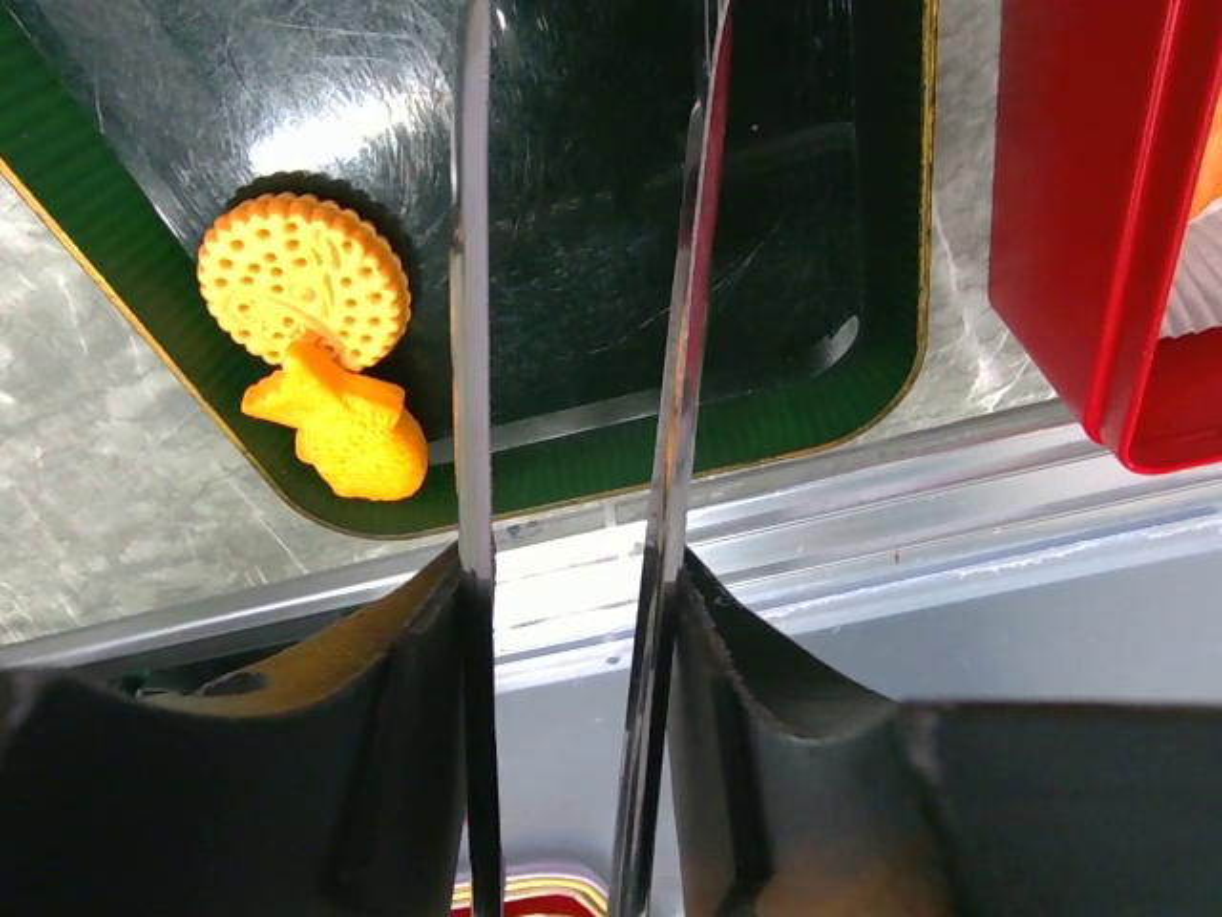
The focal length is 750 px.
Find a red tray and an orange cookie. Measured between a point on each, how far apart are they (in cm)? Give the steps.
Red tray: pixel (1110, 86), depth ≈ 12.6 cm
Orange cookie: pixel (294, 268), depth ≈ 17.4 cm
Gap in the image plane ≈ 16.0 cm
Depth gap = 17.4 − 12.6 = 4.8 cm
Distance = √(gap in the image plane² + depth gap²) = √(16.0² + 4.8²) = 16.7 cm
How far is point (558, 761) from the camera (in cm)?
38.7
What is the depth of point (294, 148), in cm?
16.8
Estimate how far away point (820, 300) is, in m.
0.201
